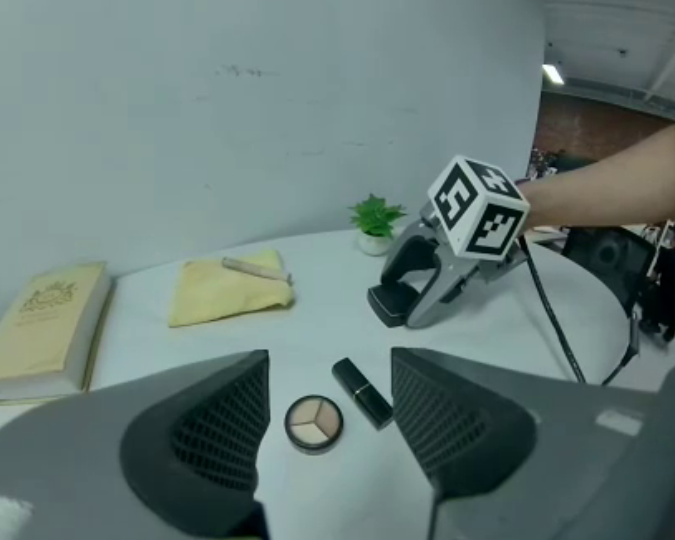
The vector from the surface at <347, 234> to the black lipstick near <362, 393> has a length of 14.4in.
Relative to the camera, the surface at <226, 247> sits at a depth of 18.1in.
Between the surface at <412, 403> and the round open compact near <314, 421>, the distance is 5.8in.
The depth of the surface at <279, 322> is 12.6in.
